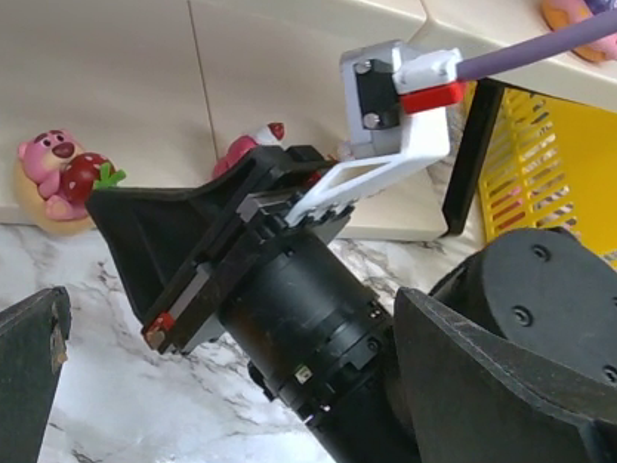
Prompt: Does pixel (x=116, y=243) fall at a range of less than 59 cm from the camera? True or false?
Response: true

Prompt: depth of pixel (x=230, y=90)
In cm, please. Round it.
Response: I'd say 48 cm.

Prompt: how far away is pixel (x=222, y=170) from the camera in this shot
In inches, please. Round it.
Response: Roughly 16 in from the viewpoint.

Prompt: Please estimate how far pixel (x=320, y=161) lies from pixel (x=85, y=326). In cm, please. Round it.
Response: Looks like 20 cm.

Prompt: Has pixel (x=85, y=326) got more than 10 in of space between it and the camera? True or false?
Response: true

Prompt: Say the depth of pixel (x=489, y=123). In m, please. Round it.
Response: 0.55 m from the camera.

